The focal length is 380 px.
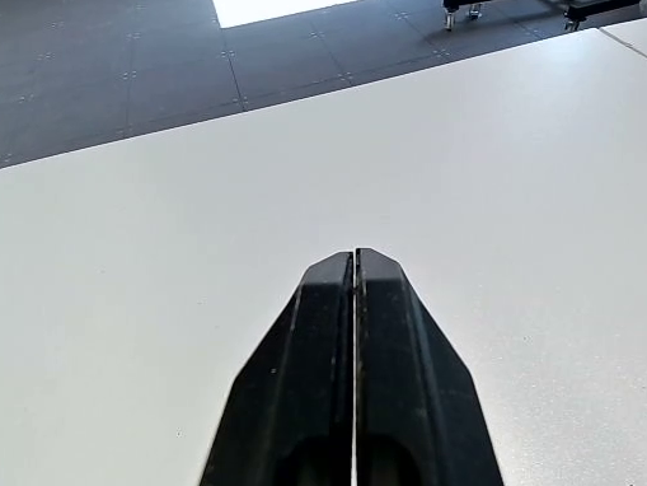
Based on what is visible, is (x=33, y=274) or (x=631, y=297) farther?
(x=33, y=274)

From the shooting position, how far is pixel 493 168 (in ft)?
0.85

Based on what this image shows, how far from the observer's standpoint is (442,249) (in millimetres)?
221

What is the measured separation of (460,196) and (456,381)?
204 mm

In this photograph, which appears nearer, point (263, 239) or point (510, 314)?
point (510, 314)

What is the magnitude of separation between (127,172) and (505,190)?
0.27 metres

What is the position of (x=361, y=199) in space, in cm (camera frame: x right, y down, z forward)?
(2.6, -2.9, 25.6)

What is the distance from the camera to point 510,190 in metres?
0.24

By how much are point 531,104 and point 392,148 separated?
0.12 meters

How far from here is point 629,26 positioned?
1.150 ft

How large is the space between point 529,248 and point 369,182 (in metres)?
0.11

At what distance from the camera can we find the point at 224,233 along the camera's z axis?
0.25 meters

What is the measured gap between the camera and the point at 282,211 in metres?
0.26

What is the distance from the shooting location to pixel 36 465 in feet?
0.59

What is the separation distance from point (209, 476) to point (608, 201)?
262 millimetres

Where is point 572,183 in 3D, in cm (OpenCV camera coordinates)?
(15.9, -3.8, 23.9)

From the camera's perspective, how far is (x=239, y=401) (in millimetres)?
61

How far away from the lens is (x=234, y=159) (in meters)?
0.30

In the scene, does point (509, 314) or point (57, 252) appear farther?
point (57, 252)

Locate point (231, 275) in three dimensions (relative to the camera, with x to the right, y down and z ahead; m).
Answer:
(-0.054, 0.019, 0.231)

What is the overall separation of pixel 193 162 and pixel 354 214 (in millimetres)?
138
